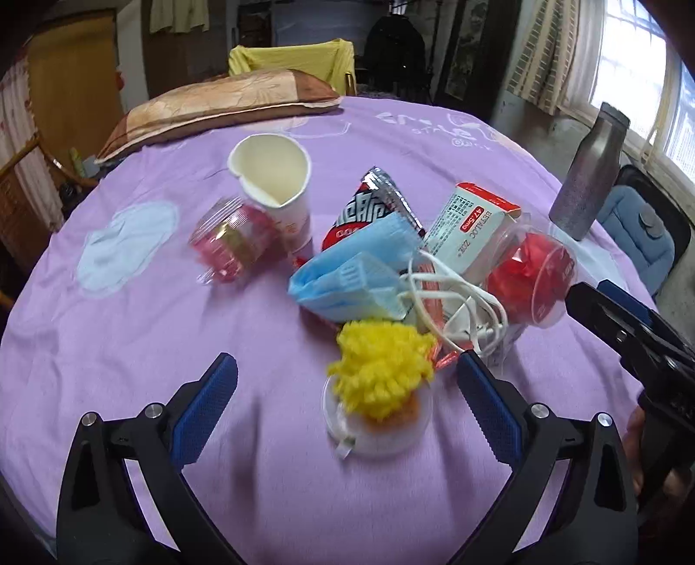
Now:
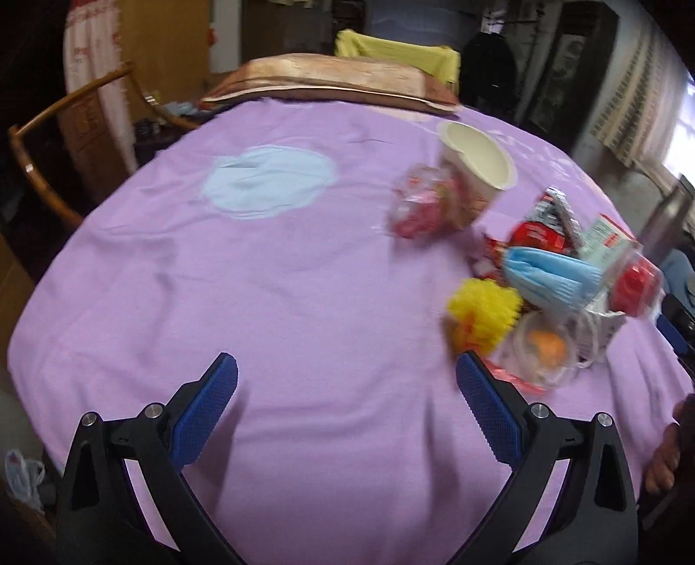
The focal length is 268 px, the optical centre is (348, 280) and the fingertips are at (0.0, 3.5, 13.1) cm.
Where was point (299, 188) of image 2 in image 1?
[141, 252]
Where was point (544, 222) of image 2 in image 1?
[360, 219]
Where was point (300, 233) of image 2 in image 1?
[135, 302]
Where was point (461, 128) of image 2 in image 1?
[249, 147]
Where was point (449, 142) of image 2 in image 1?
[231, 167]
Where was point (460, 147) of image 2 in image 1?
[240, 169]
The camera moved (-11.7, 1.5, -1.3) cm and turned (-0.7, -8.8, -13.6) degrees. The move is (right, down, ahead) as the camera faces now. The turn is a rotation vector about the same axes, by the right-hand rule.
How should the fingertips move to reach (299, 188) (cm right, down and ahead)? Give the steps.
Match in image 1: (141, 252)
Lens distortion: too large to triangulate
Depth: about 26.0 cm
Right of the camera: about -5.0 cm
Down from the camera: about -9.3 cm
Offset = (right, down, depth) - fingertips = (-5.0, -9.3, 26.0) - (0.0, 3.5, 13.1) = (-5.0, -12.8, 12.9) cm
Between the fingers? no
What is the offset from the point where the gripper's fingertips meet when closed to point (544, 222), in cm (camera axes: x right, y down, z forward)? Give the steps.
Match in image 1: (360, 219)
Lens distortion: too large to triangulate
Depth: about 16.9 cm
Right of the camera: about 15.7 cm
Down from the camera: about -4.6 cm
Offset = (right, down, depth) - fingertips = (15.7, -4.6, 16.9) - (0.0, 3.5, 13.1) = (15.7, -8.1, 3.8) cm
Between the fingers? no
